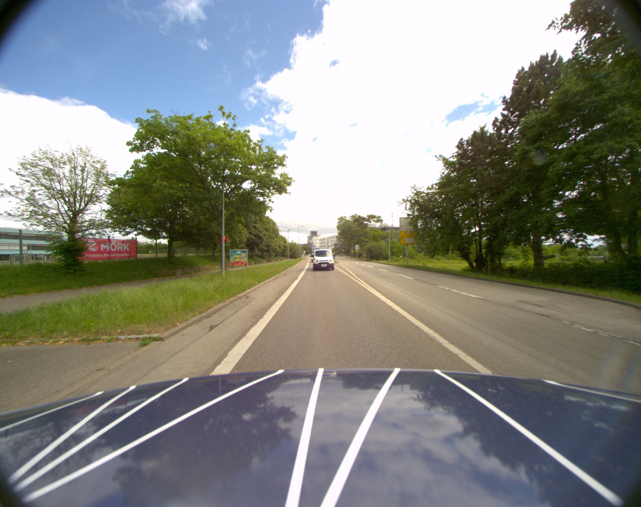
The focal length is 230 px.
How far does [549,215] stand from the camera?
437 inches

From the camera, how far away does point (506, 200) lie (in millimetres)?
13963

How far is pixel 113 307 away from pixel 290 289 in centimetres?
635

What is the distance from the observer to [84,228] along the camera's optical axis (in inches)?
470

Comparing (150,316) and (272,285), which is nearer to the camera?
(150,316)

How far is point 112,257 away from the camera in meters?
17.0

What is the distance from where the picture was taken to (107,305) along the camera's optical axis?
21.8ft

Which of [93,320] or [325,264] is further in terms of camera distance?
[325,264]

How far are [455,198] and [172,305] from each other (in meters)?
19.7

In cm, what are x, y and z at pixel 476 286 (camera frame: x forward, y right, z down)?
(1120, 769, 152)

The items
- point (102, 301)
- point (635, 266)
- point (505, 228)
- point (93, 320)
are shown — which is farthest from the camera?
point (505, 228)

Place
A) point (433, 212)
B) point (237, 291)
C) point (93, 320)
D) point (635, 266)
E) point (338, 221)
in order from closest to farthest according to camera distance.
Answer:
point (93, 320) < point (237, 291) < point (635, 266) < point (433, 212) < point (338, 221)

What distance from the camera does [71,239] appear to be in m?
12.8

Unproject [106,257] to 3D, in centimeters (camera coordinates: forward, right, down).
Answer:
(1652, -1576, 8)

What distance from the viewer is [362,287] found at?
10.7 meters

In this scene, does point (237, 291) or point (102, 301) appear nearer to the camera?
point (102, 301)

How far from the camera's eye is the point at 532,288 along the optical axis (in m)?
10.00

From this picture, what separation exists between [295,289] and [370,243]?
3802 cm

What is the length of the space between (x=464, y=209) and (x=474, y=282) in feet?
30.6

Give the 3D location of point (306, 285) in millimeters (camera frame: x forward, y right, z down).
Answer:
(11900, -807, 1575)

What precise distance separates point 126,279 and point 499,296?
21.0 m

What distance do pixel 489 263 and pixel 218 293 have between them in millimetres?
25466

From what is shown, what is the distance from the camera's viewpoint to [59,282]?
38.9ft
